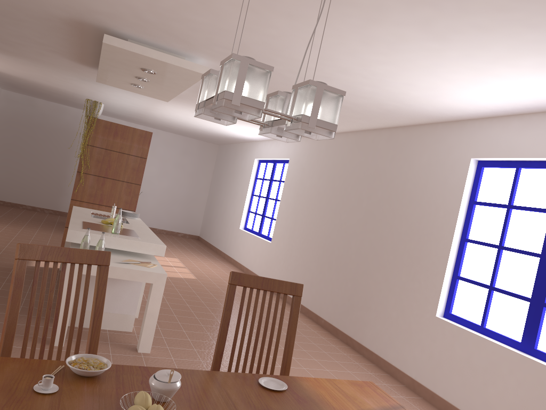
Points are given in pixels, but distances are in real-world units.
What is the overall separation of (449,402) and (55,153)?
9.86 meters

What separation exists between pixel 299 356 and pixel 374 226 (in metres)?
1.69

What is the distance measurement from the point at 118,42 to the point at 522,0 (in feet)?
9.94

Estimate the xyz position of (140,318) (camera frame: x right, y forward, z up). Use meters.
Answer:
(-1.29, 4.59, -1.10)

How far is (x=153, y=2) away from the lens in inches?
123

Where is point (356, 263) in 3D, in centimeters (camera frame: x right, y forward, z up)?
(97, 547, -68)

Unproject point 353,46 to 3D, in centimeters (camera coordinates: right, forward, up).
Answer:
(53, 311, 104)

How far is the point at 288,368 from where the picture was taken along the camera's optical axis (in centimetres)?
204

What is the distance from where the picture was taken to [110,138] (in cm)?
679

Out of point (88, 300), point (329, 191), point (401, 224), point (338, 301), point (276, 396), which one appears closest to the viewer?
point (276, 396)

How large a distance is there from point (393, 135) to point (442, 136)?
80 centimetres

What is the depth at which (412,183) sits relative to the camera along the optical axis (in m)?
4.84

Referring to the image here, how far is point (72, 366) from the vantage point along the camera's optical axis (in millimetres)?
1430

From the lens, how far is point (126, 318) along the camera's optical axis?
163 inches

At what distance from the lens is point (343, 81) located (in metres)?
3.96

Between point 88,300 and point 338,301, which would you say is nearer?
point 88,300

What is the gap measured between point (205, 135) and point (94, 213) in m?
5.29

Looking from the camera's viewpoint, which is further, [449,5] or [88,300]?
[88,300]

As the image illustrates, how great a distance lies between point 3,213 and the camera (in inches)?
370

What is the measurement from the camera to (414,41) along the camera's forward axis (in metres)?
2.81

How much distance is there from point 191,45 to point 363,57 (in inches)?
57.5

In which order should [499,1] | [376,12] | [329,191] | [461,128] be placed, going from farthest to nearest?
[329,191] → [461,128] → [376,12] → [499,1]

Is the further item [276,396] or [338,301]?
[338,301]
